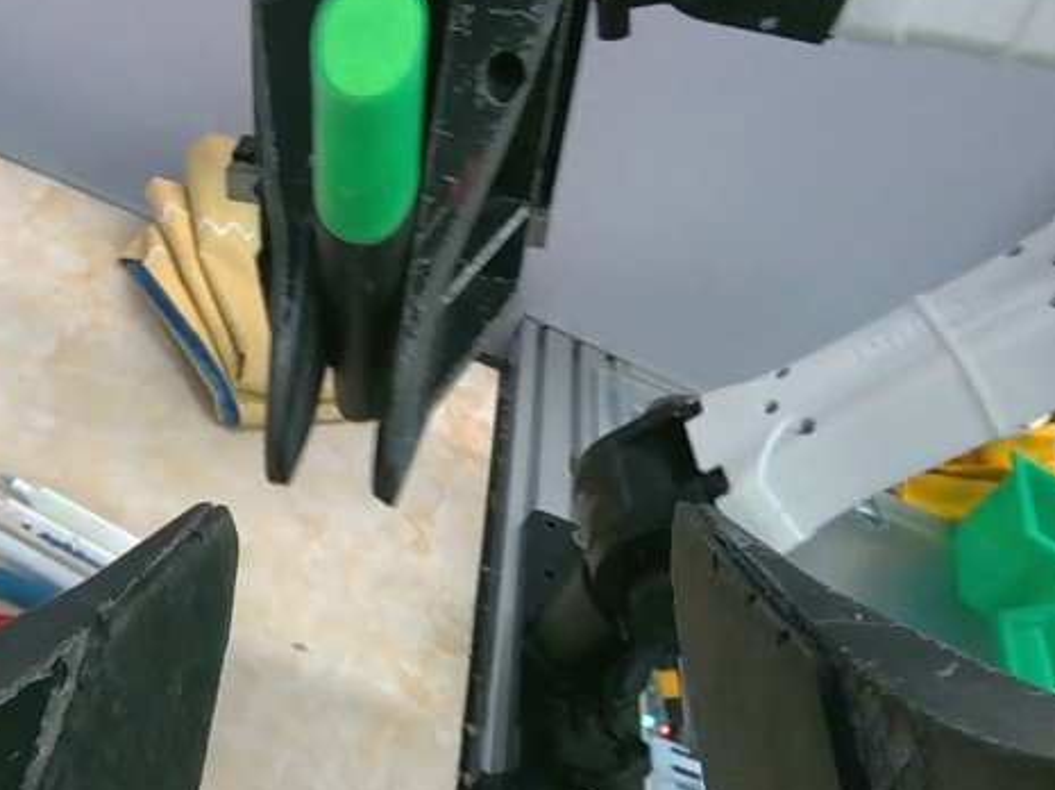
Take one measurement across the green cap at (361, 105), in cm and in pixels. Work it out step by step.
Actual size ≈ 1.5 cm
Opposite edges: (314, 105), (420, 105)
Size in the image = 420 - 314 = 106 px
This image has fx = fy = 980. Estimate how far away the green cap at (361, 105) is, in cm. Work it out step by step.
Depth = focal length · actual size / size in the image = 980 · 1.5 / 106 = 13.9 cm
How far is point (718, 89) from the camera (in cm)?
64.2
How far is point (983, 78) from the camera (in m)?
0.619
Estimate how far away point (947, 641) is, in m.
0.678
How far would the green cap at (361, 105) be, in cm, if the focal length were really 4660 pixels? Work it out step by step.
Depth = focal length · actual size / size in the image = 4660 · 1.5 / 106 = 65.9 cm
